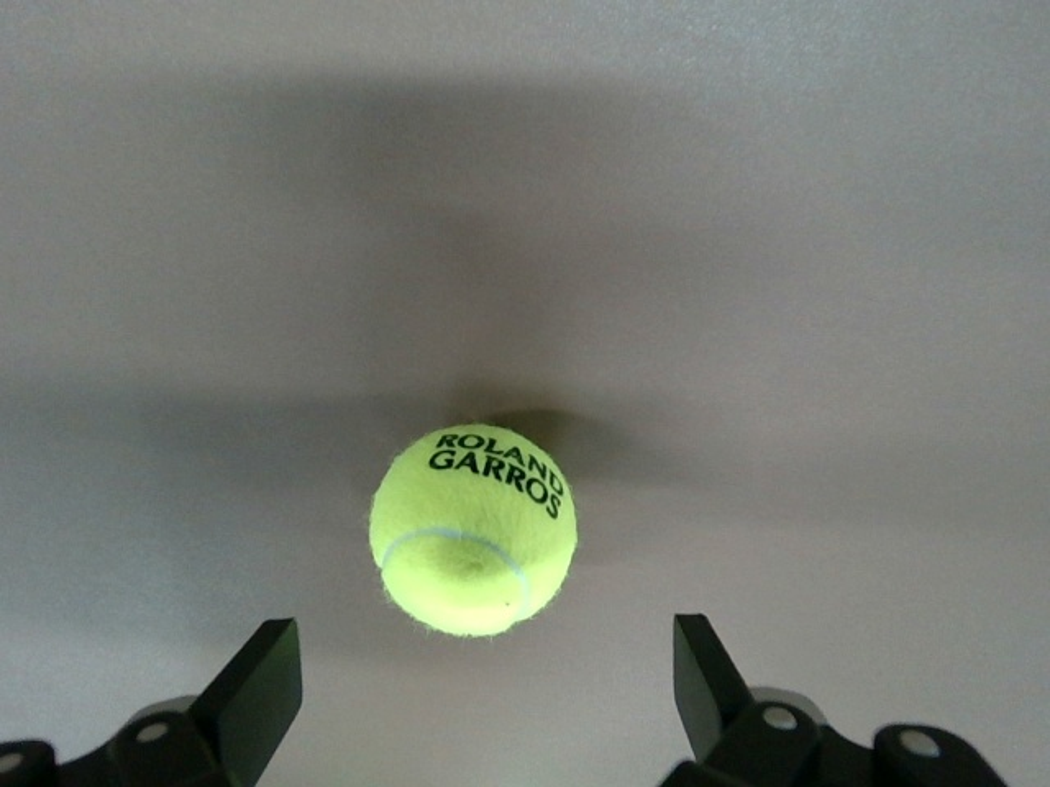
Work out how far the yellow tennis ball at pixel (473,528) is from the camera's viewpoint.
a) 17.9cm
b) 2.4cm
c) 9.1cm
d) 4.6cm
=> a)
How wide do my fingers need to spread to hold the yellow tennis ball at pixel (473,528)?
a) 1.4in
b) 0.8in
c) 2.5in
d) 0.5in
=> c)
